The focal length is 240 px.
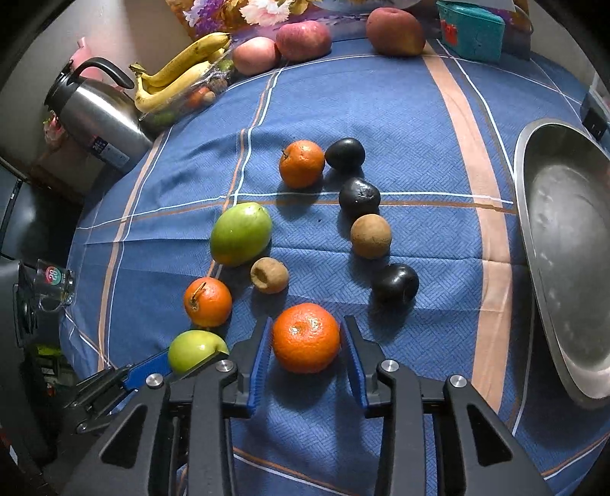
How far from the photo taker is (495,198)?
0.402 ft

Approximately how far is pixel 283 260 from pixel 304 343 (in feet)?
0.23

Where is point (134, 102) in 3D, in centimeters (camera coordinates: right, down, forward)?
(-32.6, -30.6, 27.8)

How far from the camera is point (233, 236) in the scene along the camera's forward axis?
15.0 centimetres

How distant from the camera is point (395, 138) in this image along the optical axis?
15.9cm

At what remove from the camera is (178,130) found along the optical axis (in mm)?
301

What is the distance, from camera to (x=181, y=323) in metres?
0.19

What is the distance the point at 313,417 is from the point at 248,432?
0.06 meters

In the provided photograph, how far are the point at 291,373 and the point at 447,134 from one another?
0.22m

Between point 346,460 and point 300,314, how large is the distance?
0.351ft

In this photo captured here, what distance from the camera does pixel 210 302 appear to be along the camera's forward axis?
0.15m

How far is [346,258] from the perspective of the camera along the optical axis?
0.15m

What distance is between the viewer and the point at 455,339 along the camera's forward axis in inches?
4.50

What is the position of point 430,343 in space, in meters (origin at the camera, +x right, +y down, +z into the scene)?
(0.076, 0.049, 0.119)

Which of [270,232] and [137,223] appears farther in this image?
[137,223]

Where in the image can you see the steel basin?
(568,260)

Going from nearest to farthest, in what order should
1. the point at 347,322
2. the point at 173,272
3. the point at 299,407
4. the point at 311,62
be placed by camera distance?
1. the point at 347,322
2. the point at 299,407
3. the point at 173,272
4. the point at 311,62
